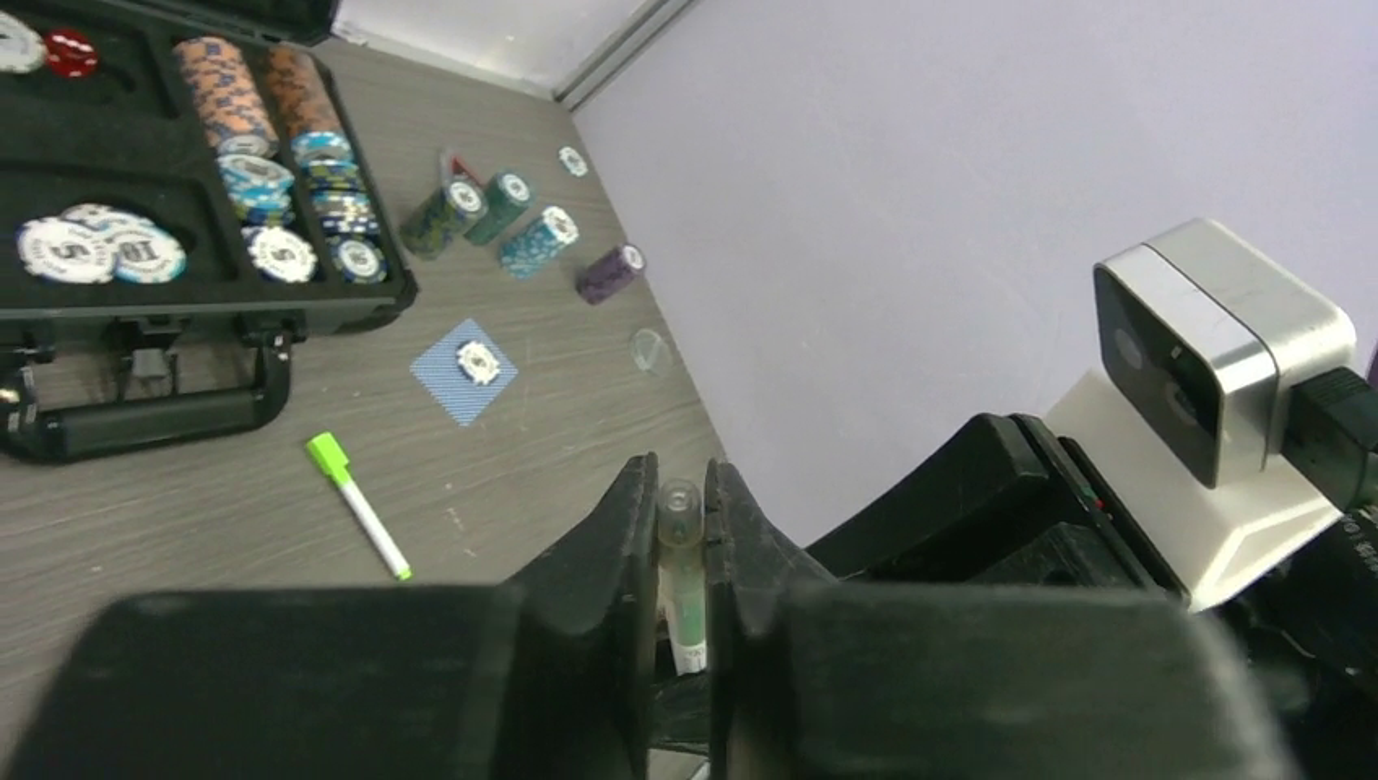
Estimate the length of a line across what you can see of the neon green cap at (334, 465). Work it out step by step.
Real span ≈ 3.6 cm
Opposite edges: (316, 435), (346, 484)
Apparent span = √((346 − 316)² + (484 − 435)²) = 57 px
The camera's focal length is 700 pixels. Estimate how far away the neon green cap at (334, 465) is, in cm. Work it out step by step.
Distance = focal length × real span ÷ apparent span = 700 × 3.6 ÷ 57 = 44.2 cm
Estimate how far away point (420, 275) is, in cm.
57.6
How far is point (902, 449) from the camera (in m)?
0.747
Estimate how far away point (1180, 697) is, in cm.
3.1
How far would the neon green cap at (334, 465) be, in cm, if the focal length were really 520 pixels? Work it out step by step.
Distance = focal length × real span ÷ apparent span = 520 × 3.6 ÷ 57 = 32.8 cm
